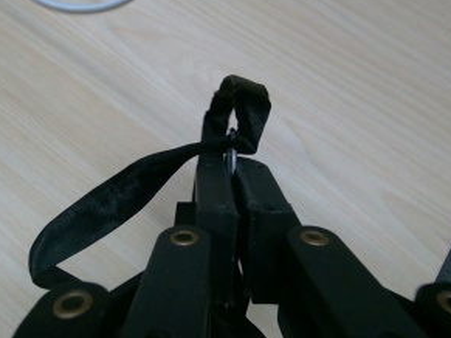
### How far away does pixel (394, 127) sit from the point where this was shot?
~268 millimeters

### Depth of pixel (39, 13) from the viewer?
~258 millimeters

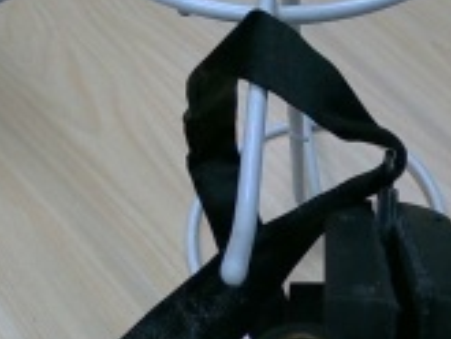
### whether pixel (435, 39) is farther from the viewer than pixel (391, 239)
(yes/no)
yes

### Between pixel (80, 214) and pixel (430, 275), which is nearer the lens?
pixel (430, 275)

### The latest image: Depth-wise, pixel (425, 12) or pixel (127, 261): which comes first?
pixel (127, 261)

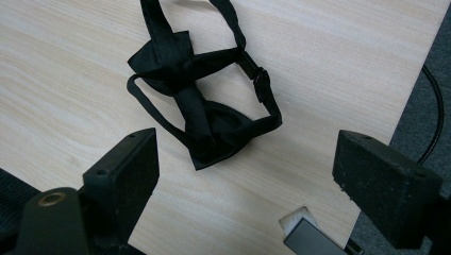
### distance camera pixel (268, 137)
~153 millimeters

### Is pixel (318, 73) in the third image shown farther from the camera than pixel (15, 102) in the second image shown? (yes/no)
no

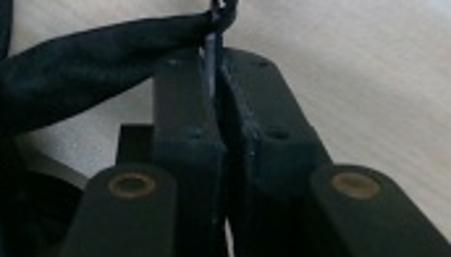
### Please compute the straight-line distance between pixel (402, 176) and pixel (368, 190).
~61 millimeters

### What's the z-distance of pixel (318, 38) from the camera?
~127 millimeters

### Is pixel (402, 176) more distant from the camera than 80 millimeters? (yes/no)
yes

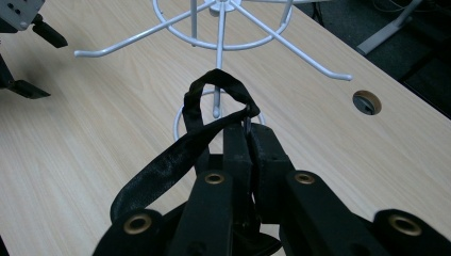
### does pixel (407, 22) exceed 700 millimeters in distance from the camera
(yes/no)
yes

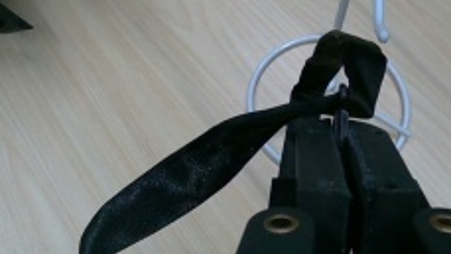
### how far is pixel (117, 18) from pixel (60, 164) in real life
~139 millimeters

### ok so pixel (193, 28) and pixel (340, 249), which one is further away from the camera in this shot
pixel (193, 28)

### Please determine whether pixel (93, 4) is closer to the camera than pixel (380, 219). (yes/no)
no

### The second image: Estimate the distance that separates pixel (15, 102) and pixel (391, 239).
~314 millimeters

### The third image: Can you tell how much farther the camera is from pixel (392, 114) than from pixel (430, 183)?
~80 millimeters

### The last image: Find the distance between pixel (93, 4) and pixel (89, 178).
~165 millimeters

